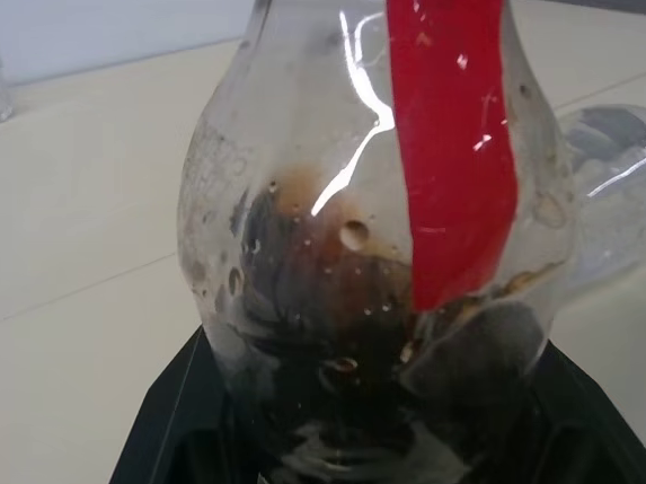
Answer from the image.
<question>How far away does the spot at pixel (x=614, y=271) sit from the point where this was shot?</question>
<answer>Around 18.9 cm</answer>
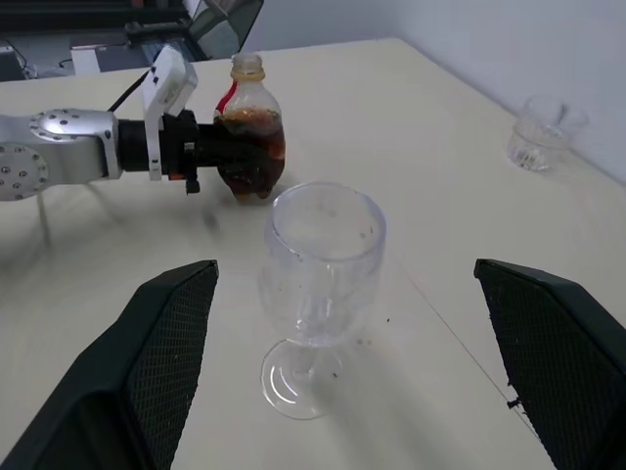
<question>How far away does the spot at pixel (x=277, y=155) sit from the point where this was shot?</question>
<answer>Around 40.7 cm</answer>
